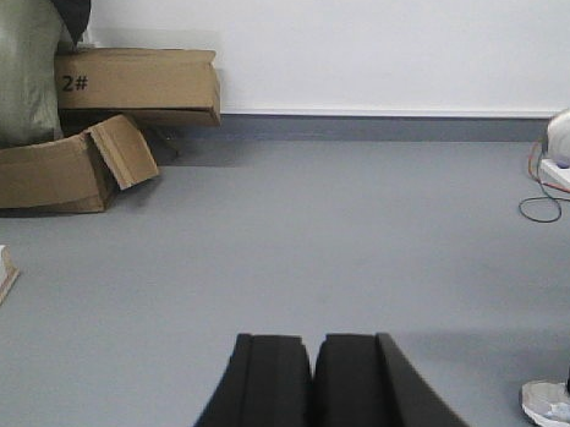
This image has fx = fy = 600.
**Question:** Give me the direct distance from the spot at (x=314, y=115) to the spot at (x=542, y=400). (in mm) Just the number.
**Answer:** 1434

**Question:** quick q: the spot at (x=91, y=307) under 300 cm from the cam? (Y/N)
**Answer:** Y.

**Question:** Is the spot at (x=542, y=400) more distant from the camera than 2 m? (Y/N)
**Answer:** N.

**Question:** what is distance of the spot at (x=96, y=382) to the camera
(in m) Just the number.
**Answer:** 1.331

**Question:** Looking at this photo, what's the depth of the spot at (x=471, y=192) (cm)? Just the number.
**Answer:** 203.7

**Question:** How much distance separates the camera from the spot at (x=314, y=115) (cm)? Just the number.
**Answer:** 235.0

